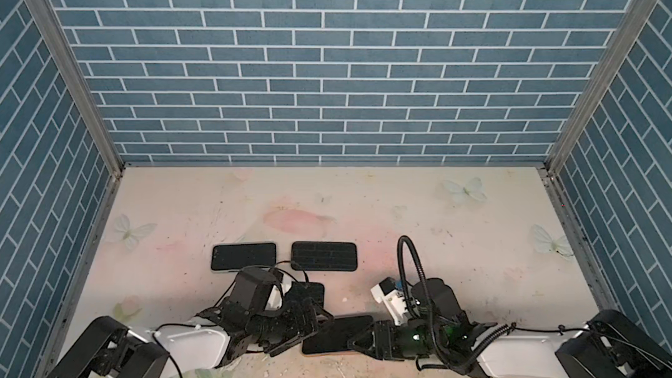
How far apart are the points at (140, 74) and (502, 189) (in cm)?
94.5
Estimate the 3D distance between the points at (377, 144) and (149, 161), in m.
0.627
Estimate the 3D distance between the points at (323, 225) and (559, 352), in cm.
67.2
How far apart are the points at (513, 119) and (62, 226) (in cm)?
110.2
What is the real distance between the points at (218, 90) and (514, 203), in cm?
79.0
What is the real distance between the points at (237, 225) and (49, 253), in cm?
40.1
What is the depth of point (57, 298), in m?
1.007
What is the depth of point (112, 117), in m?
1.155
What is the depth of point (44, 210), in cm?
95.0
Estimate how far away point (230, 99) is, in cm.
111.2
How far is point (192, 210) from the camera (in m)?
1.139
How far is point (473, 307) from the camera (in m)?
0.972
